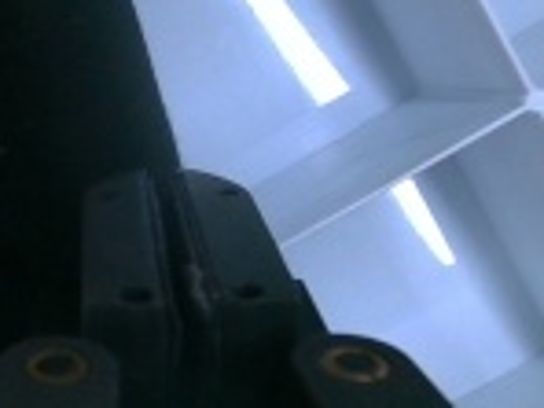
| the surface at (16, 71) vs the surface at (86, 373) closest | The surface at (86, 373). |
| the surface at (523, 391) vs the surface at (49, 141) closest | The surface at (49, 141). |
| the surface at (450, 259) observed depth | 210 mm. |
